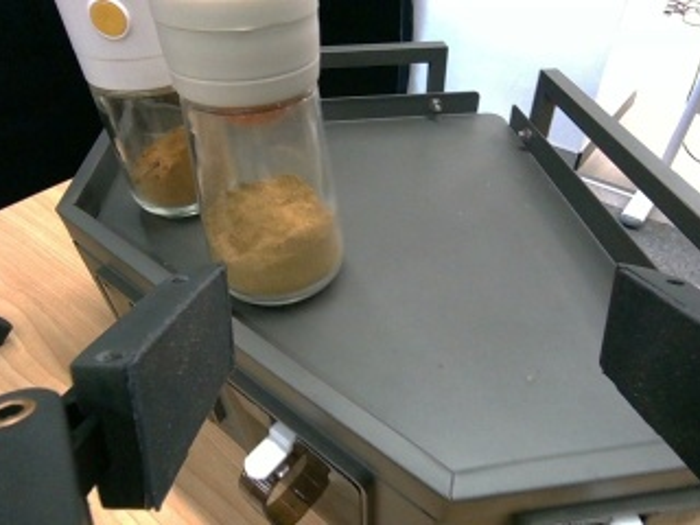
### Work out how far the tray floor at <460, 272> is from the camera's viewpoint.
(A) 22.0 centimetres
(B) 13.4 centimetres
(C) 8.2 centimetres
(A)

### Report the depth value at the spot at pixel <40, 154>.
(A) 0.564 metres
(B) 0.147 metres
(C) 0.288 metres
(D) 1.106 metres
(D)

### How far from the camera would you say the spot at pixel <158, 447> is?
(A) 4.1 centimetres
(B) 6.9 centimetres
(B)

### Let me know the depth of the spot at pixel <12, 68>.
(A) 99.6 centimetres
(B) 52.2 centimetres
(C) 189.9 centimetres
(A)

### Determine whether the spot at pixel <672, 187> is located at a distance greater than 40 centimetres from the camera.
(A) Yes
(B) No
(B)

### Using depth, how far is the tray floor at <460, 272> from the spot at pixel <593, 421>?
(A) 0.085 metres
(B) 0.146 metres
(A)

